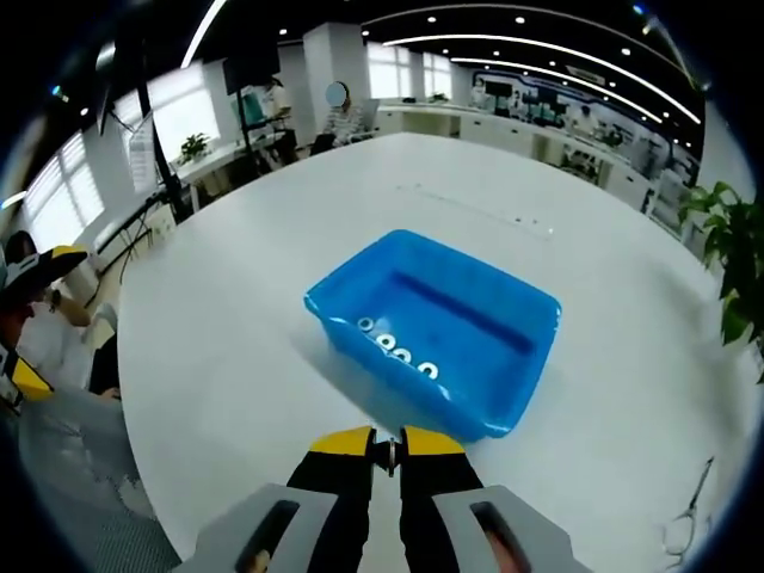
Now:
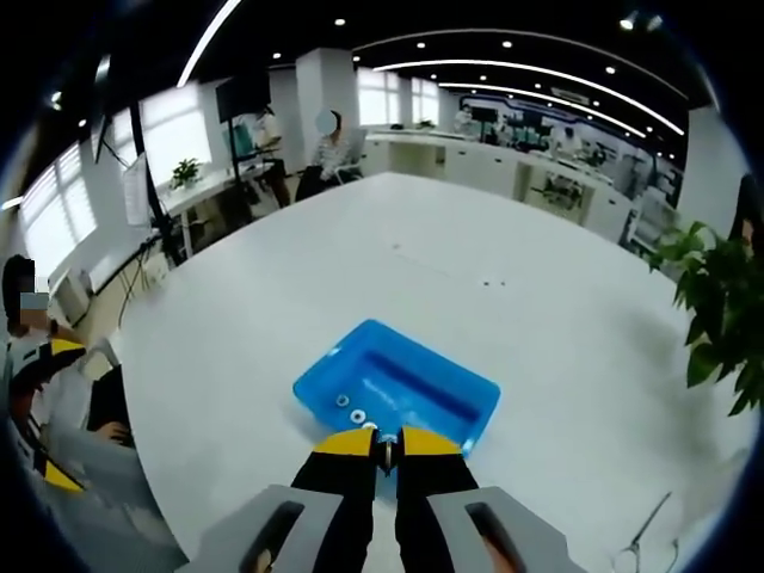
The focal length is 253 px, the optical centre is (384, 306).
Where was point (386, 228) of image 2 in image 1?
[406, 172]
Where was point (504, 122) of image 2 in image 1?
[518, 98]
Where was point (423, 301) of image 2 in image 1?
[453, 231]
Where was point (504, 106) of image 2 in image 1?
[518, 83]
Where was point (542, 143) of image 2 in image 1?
[558, 121]
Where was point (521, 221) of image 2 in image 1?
[544, 176]
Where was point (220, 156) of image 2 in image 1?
[229, 131]
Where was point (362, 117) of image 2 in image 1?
[373, 91]
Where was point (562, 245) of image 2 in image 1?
[587, 200]
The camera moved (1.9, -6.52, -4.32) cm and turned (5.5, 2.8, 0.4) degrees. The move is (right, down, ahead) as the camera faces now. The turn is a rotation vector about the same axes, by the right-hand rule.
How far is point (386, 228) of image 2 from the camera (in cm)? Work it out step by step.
Match in image 1: (406, 172)
Lens distortion: too large to triangulate
Depth ~ 57.8 cm
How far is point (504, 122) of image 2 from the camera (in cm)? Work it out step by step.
Match in image 1: (518, 98)
Lens distortion: too large to triangulate
Depth ~ 377.3 cm
